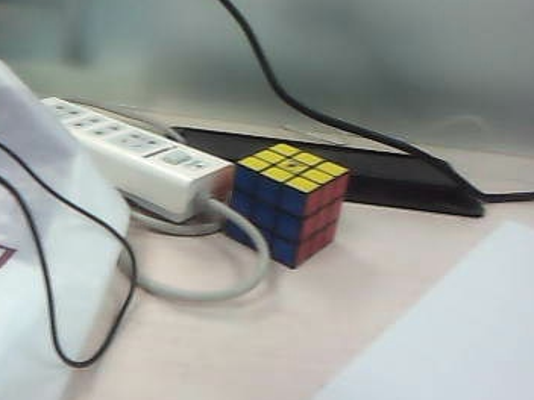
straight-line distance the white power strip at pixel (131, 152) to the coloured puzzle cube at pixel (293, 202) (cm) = 12.4
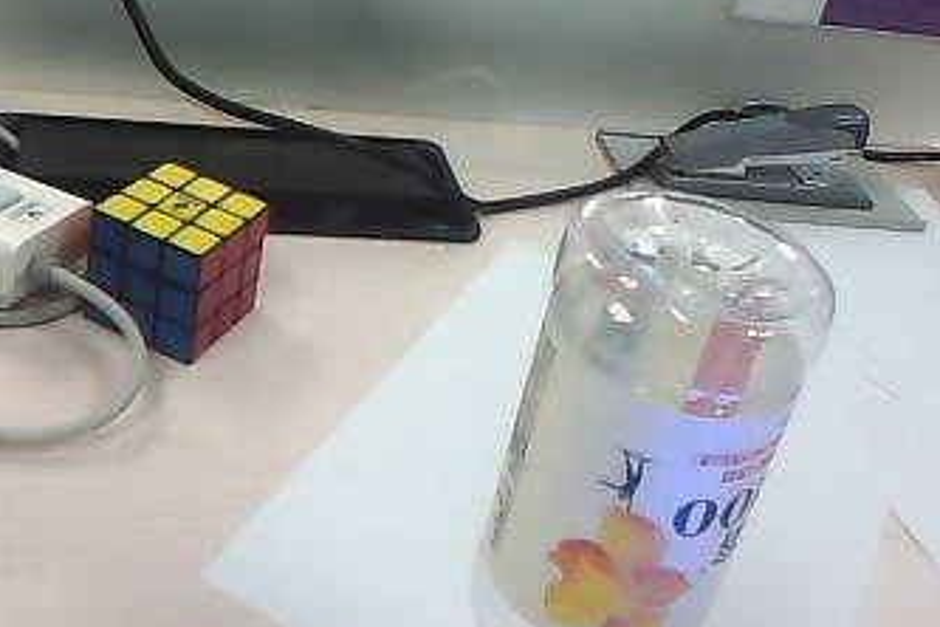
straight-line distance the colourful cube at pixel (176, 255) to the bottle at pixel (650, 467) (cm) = 27.1
